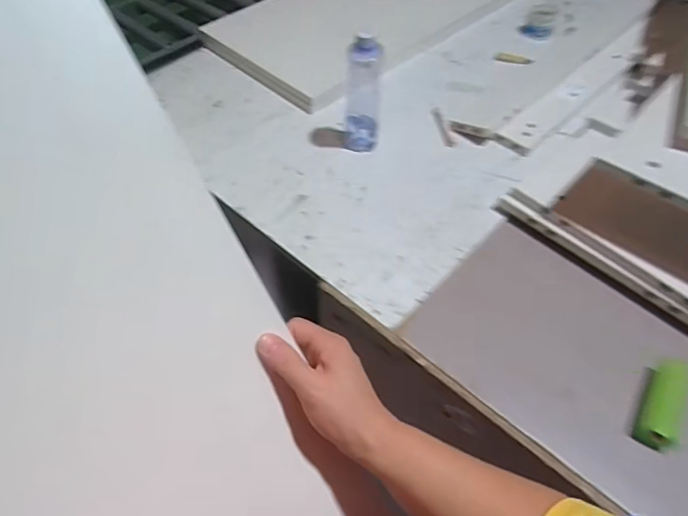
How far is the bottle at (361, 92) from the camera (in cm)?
82.8
